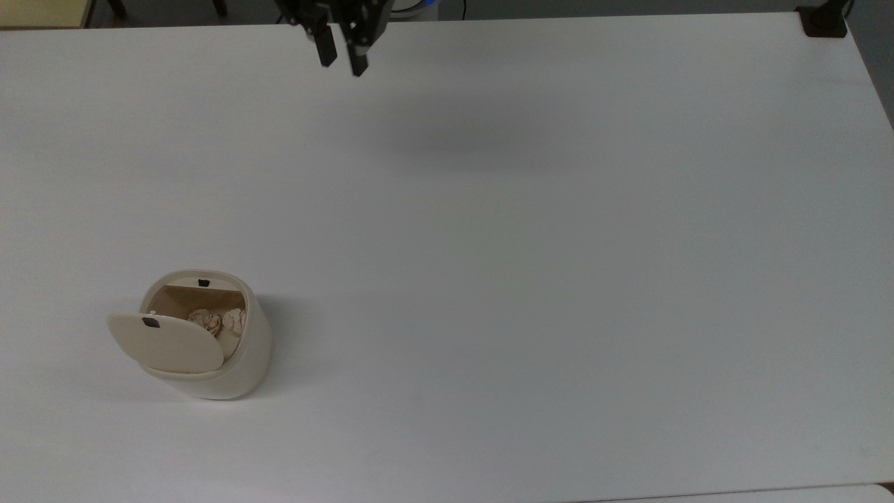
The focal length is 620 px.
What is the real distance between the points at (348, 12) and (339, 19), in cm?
1.3
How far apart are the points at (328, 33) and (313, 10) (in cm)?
4.2
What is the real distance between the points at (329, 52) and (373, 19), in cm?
9.5
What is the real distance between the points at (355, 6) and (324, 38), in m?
0.057
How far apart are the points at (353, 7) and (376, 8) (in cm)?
4.5
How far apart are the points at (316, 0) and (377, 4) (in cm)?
7.1
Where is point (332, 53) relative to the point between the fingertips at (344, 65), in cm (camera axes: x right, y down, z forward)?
-1.3, -1.3, 0.2
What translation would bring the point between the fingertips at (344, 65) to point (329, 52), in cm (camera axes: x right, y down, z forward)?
-1.5, -1.2, -0.4
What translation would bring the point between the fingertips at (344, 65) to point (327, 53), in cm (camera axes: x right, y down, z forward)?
-1.6, -1.1, -0.5
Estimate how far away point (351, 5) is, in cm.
58.3
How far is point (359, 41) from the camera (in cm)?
59.3
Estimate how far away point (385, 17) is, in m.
0.573
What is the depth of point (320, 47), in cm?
61.9
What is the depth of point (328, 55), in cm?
63.7
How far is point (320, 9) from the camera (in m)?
0.595
